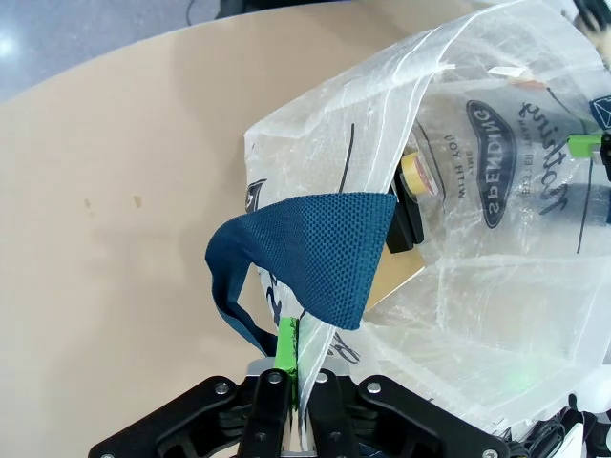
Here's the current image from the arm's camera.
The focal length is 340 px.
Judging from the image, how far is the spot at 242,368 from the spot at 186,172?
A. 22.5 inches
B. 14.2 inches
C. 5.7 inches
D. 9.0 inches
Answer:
D
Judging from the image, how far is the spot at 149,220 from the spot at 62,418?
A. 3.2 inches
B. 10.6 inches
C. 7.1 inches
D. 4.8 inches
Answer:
B
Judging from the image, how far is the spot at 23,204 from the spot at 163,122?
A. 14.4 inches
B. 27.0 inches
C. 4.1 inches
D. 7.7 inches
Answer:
D
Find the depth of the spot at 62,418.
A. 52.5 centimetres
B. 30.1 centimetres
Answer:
B
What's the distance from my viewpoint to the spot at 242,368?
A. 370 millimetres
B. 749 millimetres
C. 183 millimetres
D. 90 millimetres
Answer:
A
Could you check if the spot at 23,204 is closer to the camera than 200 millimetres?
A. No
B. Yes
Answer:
A
